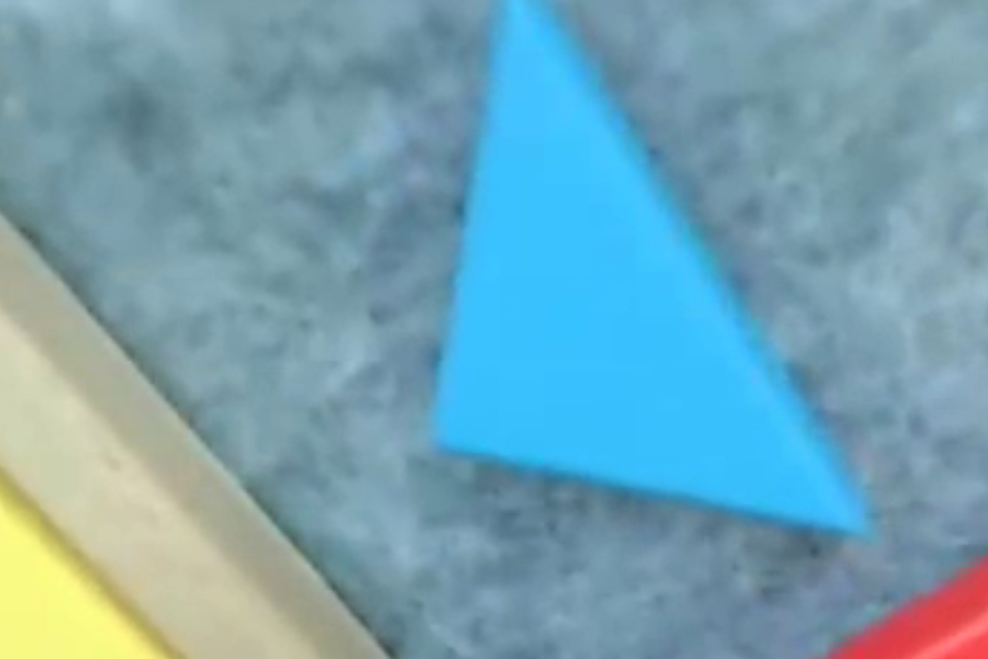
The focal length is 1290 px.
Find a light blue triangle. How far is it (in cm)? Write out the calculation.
Position in the image: (608, 359)
Opposite edges: (437, 413), (700, 246)
Span in pixels = sqrt((700 - 437)**2 + (413 - 246)**2) = 312 px
Physical span ~ 2.3 cm
Distance from the camera = focal length * physical span / span in pixels = 1290 * 2.3 / 312 = 9.5 cm
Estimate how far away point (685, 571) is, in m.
0.109
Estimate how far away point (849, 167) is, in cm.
9.4
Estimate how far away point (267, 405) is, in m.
0.104
